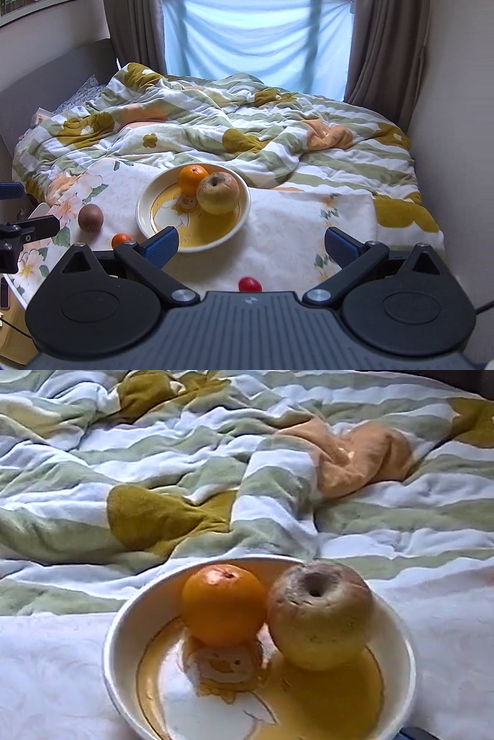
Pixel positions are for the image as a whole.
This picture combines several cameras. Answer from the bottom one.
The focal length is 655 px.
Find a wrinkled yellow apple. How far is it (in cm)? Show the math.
Position in the image: (320, 616)
Opposite edges: (266, 616), (373, 616)
Span in pixels = 373 − 266 = 107 px
Actual span ≈ 6.7 cm
Depth = focal length × actual span / span in pixels = 655 × 6.7 / 107 = 41.0 cm
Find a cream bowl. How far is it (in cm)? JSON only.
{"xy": [397, 678], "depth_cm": 39.7}
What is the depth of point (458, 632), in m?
0.458
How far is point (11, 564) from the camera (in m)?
0.823
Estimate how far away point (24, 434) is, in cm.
101.8
